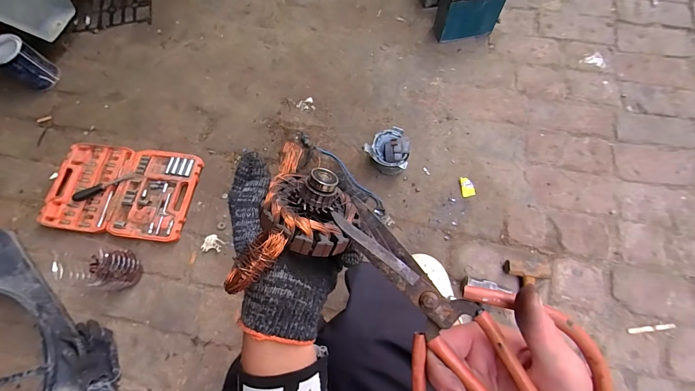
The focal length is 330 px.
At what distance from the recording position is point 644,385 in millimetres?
732

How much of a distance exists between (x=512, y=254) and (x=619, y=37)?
0.858 meters

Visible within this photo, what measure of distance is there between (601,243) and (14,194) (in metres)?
1.583

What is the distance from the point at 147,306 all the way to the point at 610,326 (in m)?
1.110

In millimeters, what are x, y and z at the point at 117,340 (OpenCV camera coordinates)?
(-544, 343, 792)

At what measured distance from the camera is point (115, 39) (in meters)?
1.114

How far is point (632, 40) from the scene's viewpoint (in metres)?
1.094

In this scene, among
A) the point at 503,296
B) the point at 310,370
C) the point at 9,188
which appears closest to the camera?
the point at 503,296

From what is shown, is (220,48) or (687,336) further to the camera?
(220,48)

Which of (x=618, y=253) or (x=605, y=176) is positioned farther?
(x=605, y=176)

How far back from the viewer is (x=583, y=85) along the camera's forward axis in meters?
1.023

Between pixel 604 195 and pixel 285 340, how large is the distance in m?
0.993

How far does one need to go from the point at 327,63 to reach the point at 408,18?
0.322m

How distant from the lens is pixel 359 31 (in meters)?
1.114

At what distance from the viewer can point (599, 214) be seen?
2.892 ft

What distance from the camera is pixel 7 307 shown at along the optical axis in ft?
2.732

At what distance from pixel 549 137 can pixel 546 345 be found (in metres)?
0.916

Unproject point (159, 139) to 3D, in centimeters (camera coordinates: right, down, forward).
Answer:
(-55.8, -16.7, 99.5)

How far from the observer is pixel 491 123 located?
97.3 centimetres

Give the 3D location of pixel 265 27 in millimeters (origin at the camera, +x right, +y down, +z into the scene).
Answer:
(-272, -562, 1117)

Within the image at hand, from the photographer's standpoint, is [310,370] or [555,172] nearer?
[310,370]

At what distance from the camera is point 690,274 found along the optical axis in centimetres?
81.3

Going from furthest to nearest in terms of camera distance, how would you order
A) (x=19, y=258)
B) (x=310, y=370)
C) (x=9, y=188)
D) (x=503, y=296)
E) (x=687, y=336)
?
(x=9, y=188) → (x=19, y=258) → (x=687, y=336) → (x=310, y=370) → (x=503, y=296)
